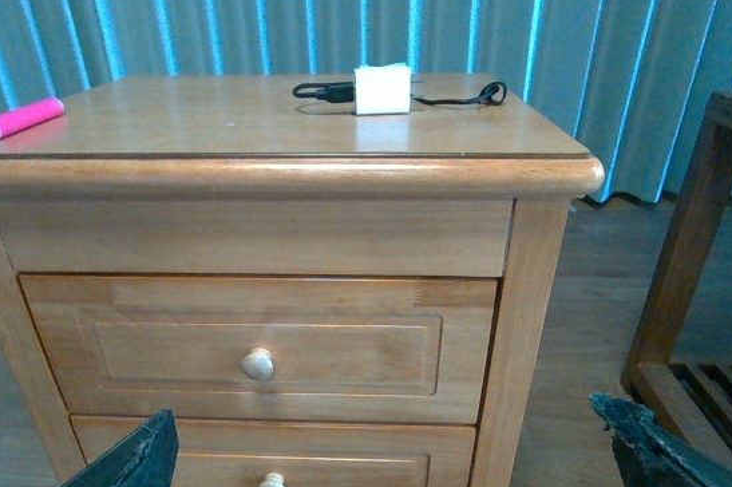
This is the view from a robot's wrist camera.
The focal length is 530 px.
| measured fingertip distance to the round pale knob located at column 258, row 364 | 33 centimeters |
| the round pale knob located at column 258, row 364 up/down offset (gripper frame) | down by 18 centimeters |
